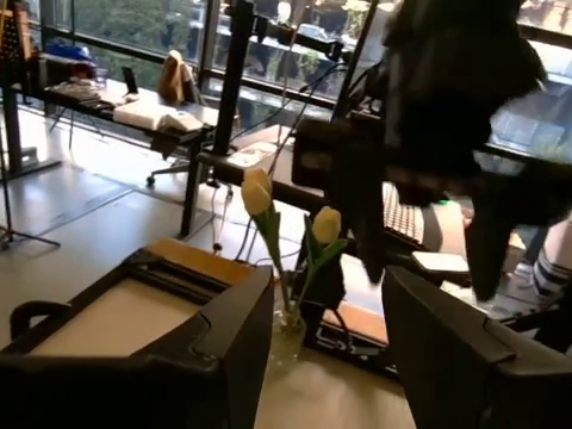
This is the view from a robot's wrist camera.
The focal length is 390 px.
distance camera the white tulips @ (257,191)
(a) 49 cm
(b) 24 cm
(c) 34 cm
(a)
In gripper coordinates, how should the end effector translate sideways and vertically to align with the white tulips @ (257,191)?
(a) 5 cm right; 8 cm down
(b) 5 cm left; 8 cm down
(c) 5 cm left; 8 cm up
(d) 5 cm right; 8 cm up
(b)
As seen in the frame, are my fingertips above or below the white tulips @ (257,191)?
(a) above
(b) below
(b)
